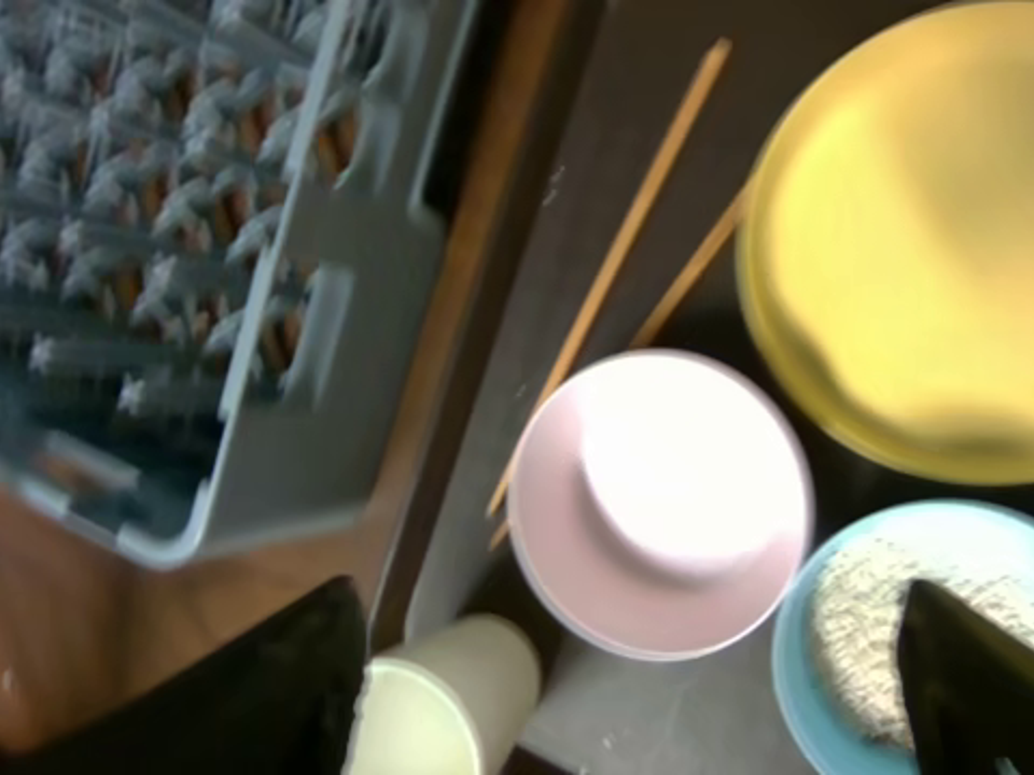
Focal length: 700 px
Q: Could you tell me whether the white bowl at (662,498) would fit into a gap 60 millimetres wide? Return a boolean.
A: False
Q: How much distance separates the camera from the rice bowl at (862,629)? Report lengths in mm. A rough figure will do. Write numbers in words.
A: Two hundred eighty-two millimetres.
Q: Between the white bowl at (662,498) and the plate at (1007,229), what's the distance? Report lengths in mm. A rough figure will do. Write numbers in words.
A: One hundred eighty-two millimetres.
